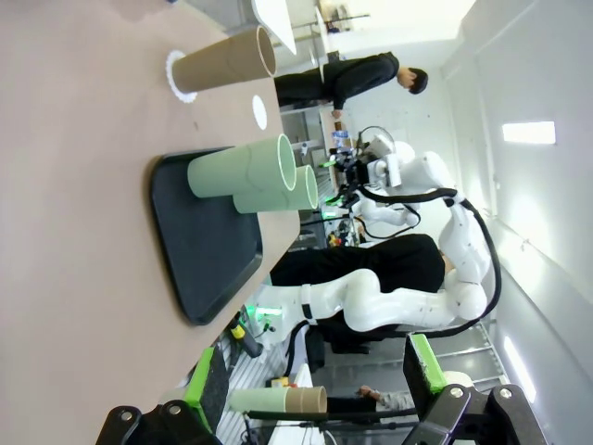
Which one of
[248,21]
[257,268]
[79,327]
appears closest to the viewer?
[79,327]

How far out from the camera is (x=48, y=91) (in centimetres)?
26.1

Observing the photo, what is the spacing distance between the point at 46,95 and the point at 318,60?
360.0 centimetres

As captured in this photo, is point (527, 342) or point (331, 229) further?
point (527, 342)

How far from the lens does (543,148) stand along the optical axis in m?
2.320

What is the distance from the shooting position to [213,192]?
521 millimetres

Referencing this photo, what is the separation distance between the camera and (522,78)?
240.0 cm

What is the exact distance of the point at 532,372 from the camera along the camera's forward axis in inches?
103.55

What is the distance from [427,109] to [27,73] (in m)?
5.299

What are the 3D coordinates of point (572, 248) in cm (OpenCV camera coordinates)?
(220.6, 16.0, 204.2)

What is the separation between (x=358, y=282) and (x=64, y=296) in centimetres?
80.1

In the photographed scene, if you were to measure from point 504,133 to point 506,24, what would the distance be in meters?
1.144

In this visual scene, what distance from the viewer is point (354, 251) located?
4.538 ft

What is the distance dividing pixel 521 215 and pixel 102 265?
3.608 meters

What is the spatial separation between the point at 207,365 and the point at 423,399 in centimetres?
7.8

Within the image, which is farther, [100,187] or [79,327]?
[100,187]

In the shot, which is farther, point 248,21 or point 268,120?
point 248,21

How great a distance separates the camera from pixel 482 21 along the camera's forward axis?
9.249 ft

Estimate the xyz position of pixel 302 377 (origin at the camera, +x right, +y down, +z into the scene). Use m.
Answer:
(0.029, 0.589, 1.252)

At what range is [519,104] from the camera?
8.452 ft

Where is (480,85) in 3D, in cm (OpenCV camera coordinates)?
(220.2, -170.0, 335.1)

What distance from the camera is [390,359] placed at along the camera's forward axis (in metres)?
3.886

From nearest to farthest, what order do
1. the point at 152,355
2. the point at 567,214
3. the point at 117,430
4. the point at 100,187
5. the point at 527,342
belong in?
the point at 117,430
the point at 100,187
the point at 152,355
the point at 567,214
the point at 527,342
